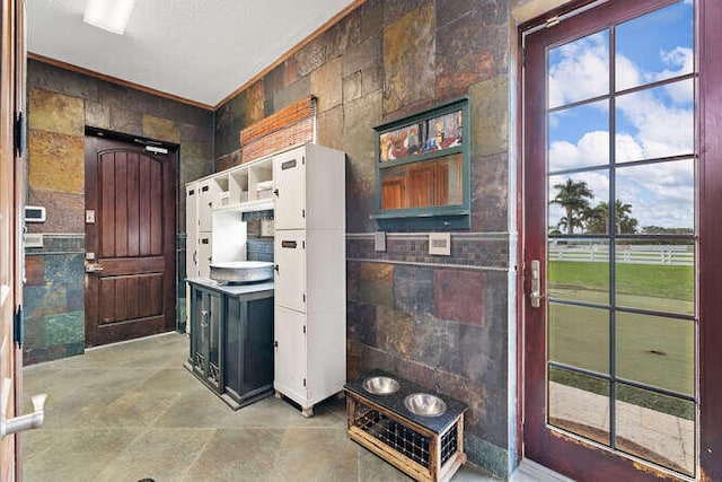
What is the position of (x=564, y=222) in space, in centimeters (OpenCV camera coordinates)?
(109, -10, 176)

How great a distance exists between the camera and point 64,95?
11.3 ft

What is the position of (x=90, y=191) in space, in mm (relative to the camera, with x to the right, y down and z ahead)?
(-3035, -557, 3684)

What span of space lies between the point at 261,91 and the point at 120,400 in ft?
10.5

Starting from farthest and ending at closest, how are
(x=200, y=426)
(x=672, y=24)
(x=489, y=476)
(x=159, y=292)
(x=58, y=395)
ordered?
1. (x=159, y=292)
2. (x=58, y=395)
3. (x=200, y=426)
4. (x=489, y=476)
5. (x=672, y=24)

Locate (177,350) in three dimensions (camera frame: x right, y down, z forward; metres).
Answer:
(-2.04, 1.22, 3.65)

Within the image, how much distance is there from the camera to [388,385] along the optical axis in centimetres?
217

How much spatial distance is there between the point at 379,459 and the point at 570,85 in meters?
2.32

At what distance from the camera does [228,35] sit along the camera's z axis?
2934mm

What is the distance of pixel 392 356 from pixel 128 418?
6.24 ft

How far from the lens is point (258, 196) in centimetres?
290

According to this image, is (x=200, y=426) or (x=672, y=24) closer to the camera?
(x=672, y=24)

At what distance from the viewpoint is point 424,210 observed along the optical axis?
6.76ft

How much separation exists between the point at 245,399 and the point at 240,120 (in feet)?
10.3

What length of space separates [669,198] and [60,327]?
5054mm

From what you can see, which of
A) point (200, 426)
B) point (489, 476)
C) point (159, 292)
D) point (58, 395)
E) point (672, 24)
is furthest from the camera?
point (159, 292)

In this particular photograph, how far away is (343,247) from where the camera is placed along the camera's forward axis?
2.58 m

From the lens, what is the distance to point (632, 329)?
61.3 inches

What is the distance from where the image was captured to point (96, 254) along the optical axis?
372 centimetres

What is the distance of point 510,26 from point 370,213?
1.38 m

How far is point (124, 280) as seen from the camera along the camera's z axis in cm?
393

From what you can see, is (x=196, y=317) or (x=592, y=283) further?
(x=196, y=317)
